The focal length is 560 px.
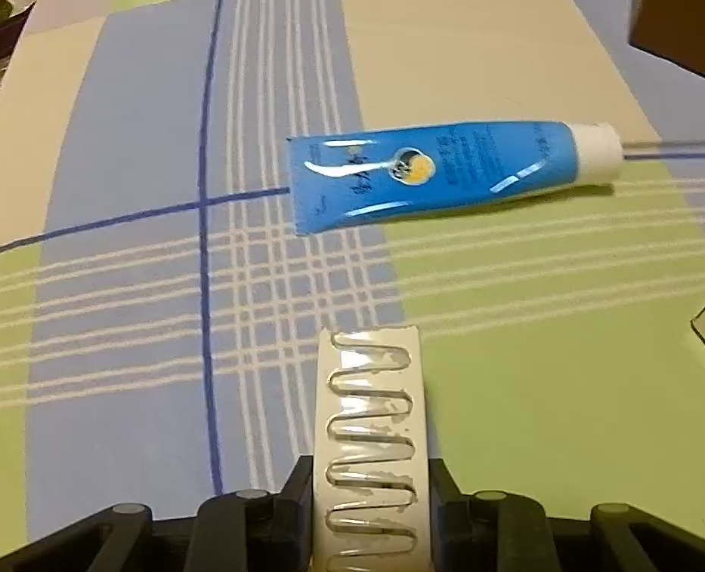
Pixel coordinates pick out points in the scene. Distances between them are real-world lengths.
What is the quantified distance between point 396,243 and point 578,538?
0.491 ft

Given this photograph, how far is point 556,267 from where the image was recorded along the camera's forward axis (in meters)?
0.214

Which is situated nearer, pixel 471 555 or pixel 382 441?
pixel 471 555

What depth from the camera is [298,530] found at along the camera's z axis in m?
0.104

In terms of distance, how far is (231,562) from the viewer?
74 millimetres

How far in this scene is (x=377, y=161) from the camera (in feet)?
0.765

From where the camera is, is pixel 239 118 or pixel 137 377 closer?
pixel 137 377

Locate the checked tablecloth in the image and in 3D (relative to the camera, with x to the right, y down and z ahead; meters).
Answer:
(146, 218), at (-0.087, -0.030, 0.229)

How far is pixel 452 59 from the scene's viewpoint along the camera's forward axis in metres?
0.275

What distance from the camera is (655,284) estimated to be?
21.0 cm

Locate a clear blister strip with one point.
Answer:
(371, 452)

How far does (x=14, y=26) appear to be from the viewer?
29.19 inches

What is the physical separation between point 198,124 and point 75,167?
0.208 feet

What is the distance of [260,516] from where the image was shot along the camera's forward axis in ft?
0.342

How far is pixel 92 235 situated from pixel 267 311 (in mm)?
89

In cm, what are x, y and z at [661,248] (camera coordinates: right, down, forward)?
(13.4, -1.9, 21.9)

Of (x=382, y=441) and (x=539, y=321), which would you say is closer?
(x=382, y=441)

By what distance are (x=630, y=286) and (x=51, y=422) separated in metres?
0.233

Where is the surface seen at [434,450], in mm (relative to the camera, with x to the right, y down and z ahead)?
(27, 55, 180)
